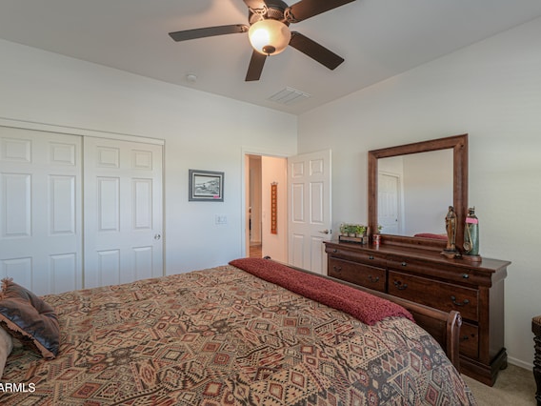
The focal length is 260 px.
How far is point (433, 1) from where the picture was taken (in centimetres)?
192

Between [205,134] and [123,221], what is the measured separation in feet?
4.91

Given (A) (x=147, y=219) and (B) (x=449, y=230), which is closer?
(B) (x=449, y=230)

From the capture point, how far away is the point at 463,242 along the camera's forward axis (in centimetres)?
241

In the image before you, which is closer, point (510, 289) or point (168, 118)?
point (510, 289)

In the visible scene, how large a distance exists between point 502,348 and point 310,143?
3.26m

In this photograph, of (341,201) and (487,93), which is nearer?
(487,93)

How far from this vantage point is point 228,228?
12.4ft

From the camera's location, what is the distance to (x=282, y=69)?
114 inches

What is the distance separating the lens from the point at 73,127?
2742 mm

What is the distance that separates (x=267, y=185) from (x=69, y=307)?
13.6 feet

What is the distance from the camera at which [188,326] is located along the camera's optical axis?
1265 mm

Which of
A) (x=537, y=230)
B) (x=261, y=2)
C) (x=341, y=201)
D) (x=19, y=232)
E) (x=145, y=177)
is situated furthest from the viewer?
(x=341, y=201)

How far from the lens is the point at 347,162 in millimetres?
3666

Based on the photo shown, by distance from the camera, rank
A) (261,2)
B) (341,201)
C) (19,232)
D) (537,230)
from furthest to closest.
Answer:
1. (341,201)
2. (19,232)
3. (537,230)
4. (261,2)

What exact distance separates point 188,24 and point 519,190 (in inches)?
122

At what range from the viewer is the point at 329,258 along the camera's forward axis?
3.32 m

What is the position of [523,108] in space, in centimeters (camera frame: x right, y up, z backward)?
(211, 79, -218)

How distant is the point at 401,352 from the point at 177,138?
3.19 metres

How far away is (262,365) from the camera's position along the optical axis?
0.97 metres

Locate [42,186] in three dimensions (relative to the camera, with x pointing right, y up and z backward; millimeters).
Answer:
(-2249, 165, -2609)

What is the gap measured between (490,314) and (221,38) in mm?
3196

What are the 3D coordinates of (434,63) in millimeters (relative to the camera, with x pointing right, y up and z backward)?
(1704, 1447, -2712)
